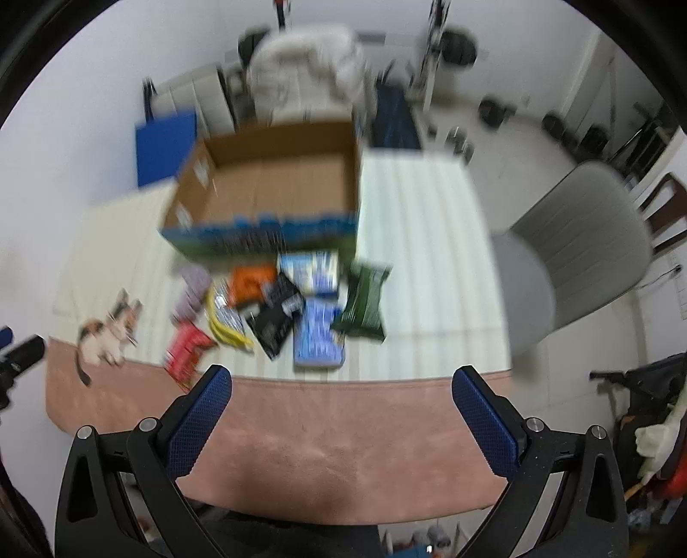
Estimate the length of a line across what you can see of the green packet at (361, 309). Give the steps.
True size ~ 10.4 cm
Edges: (357, 336), (368, 265)
Size in pixels = sqrt((368 - 357)**2 + (336 - 265)**2) = 72 px
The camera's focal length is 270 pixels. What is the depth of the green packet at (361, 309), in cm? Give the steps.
Distance from the camera = focal length * true size / size in pixels = 270 * 10.4 / 72 = 39.0 cm
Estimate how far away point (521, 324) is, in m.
0.649
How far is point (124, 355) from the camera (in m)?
0.389
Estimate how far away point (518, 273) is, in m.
0.702
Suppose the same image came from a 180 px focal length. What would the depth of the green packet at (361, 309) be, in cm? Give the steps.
Distance from the camera = focal length * true size / size in pixels = 180 * 10.4 / 72 = 26.0 cm
